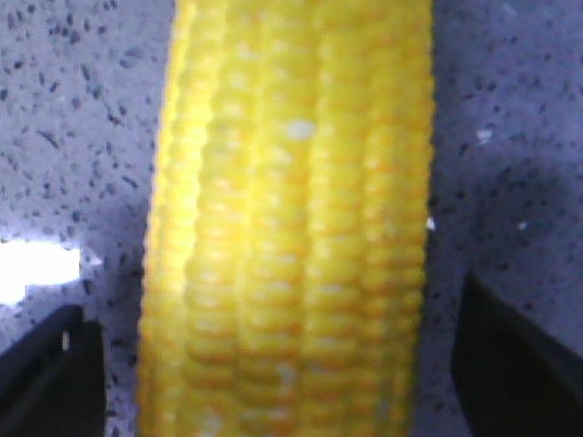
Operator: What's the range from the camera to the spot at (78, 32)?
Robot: Approx. 0.125 metres.
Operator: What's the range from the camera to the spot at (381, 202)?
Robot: Approx. 0.090 metres.
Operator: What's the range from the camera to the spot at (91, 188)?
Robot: Approx. 0.130 metres.
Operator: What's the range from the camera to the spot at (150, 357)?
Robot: Approx. 0.098 metres.
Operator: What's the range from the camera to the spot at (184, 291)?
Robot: Approx. 0.092 metres.
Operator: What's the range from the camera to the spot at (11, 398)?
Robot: Approx. 0.084 metres.
